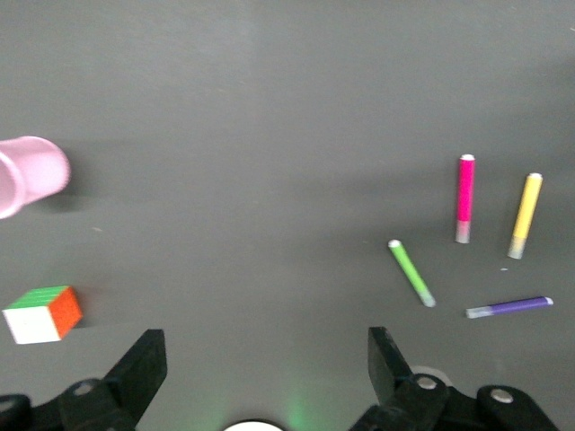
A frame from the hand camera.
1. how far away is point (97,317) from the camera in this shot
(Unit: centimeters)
Roughly 56.9 cm from the viewpoint.
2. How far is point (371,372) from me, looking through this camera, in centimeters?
It's roughly 14.4 cm from the lens.
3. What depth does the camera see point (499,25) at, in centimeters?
Roughly 43.5 cm from the viewpoint.
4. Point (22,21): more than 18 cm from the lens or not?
yes
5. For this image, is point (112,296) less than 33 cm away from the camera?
no
